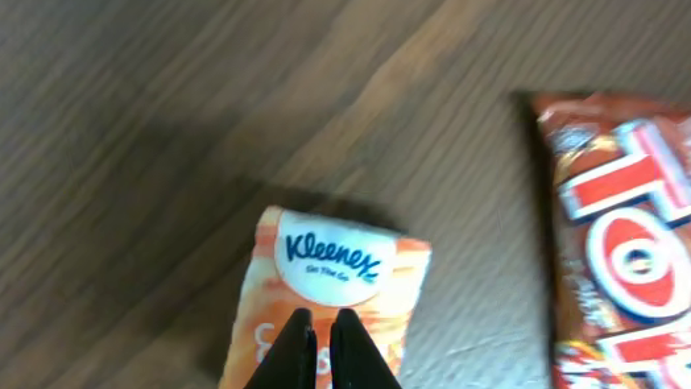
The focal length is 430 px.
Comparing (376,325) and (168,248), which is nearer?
(376,325)

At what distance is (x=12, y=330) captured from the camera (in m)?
0.15

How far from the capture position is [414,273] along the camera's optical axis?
0.422ft

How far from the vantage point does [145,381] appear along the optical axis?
0.501ft

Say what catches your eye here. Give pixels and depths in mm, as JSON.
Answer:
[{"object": "white oval label", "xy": [336, 270], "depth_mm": 123}]

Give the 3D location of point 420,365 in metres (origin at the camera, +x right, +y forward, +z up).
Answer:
(0.026, 0.153, -0.060)

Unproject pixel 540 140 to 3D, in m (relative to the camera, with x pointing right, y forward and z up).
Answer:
(0.071, 0.161, 0.020)

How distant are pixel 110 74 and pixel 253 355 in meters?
0.12

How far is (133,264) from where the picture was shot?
0.16 metres

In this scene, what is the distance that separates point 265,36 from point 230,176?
57 mm

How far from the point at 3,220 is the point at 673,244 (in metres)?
0.23

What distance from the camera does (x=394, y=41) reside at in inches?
6.52

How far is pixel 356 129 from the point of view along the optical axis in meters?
0.16

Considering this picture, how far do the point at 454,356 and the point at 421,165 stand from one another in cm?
6.8

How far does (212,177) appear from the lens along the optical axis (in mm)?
161

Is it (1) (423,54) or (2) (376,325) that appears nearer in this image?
(2) (376,325)

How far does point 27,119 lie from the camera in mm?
163
